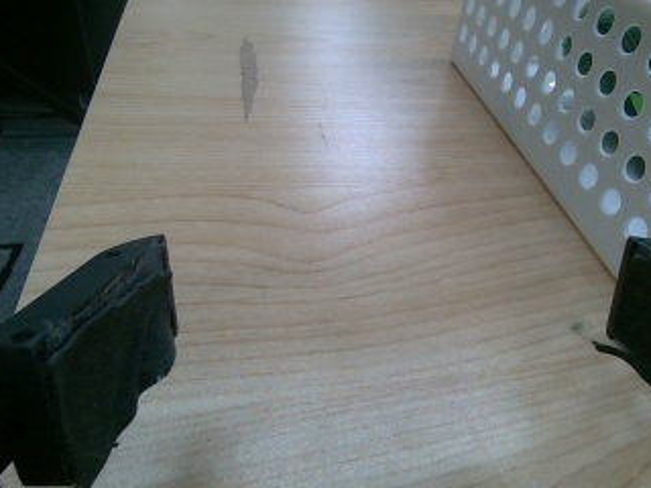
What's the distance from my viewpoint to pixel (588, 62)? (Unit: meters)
0.178 meters.
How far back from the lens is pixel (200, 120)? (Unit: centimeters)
21.1 centimeters.
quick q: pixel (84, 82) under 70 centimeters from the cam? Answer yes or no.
No.
